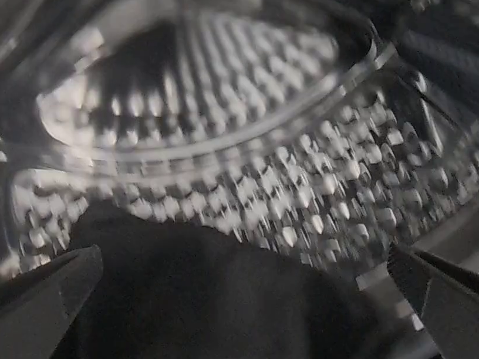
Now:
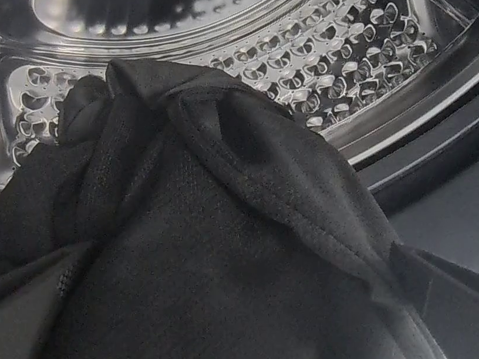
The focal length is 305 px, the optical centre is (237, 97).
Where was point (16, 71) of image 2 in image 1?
[23, 182]
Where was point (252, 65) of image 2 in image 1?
[265, 185]
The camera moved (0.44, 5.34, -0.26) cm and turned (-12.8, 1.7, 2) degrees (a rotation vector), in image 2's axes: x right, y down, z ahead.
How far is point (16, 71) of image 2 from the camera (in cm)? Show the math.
Same point in image 1: (23, 182)
Lens distortion: too large to triangulate
Depth by eye: about 24.2 cm
